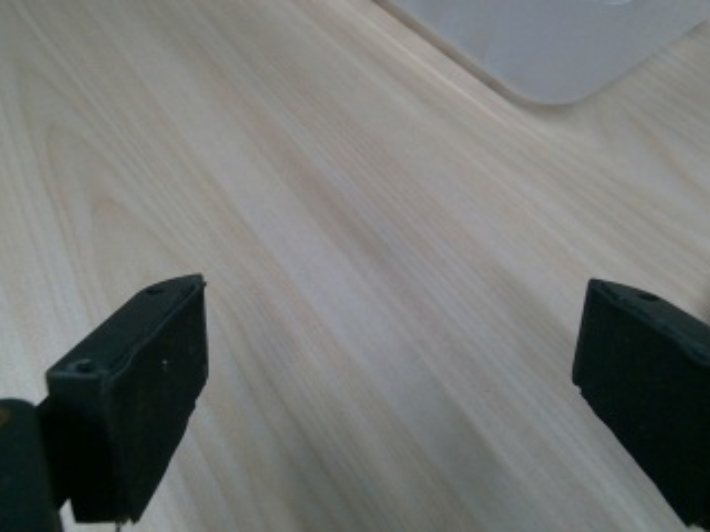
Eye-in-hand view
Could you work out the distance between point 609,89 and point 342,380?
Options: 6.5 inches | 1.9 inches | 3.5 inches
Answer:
6.5 inches
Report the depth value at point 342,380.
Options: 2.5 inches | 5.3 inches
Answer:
5.3 inches
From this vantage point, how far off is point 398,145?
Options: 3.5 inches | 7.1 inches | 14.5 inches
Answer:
7.1 inches
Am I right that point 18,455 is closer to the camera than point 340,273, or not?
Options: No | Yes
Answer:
Yes
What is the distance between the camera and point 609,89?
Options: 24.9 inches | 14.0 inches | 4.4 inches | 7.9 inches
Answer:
7.9 inches
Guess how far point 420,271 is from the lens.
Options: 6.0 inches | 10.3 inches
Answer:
6.0 inches
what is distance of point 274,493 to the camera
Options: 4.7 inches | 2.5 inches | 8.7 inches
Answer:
4.7 inches
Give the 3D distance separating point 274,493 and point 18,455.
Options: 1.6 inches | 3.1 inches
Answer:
3.1 inches
